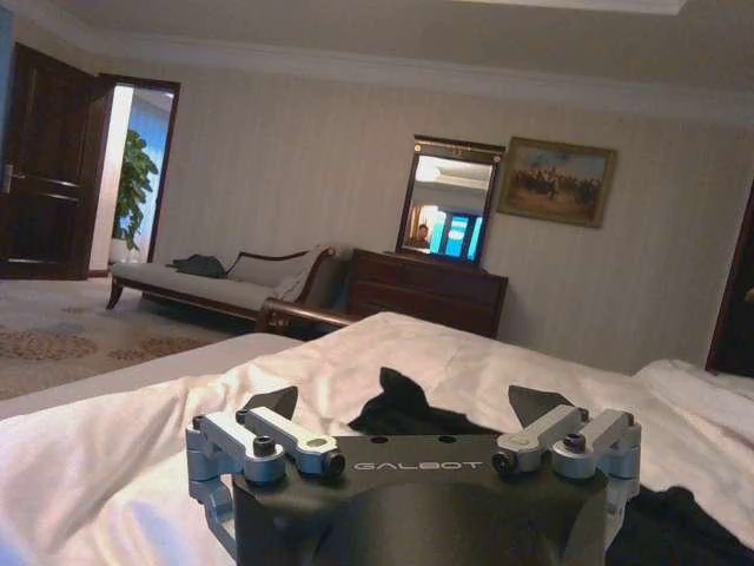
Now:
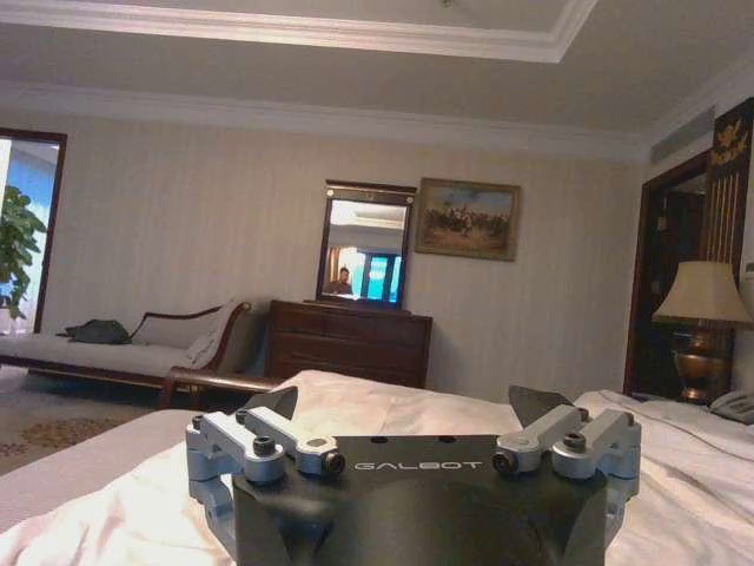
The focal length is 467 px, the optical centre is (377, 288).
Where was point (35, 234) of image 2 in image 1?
[149, 175]
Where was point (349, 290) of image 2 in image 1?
[427, 246]
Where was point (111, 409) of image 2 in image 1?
[211, 333]
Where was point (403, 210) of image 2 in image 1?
[489, 169]
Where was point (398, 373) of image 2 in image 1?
[469, 328]
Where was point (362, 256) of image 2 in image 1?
[443, 214]
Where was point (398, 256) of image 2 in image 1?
[480, 216]
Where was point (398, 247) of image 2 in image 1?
[481, 206]
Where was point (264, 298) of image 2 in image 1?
[347, 246]
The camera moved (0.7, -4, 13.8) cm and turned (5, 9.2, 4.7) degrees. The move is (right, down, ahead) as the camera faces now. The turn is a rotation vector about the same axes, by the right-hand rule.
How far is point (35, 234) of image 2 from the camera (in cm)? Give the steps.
Same point in image 1: (149, 175)
Lens distortion: small
Without the rotation = (149, 175) rotated by (-5, -9.2, -4.7) degrees = (44, 232)
Shift in x = 44 - 35 = 9 px, too small to triangulate
Depth ≈ 462.3 cm
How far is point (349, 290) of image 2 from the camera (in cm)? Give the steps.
Same point in image 1: (427, 246)
Lens distortion: small
Without the rotation = (427, 246) rotated by (-5, -9.2, -4.7) degrees = (350, 286)
Shift in y = 286 - 290 = -4 px, too small to triangulate
Depth ≈ 372.0 cm
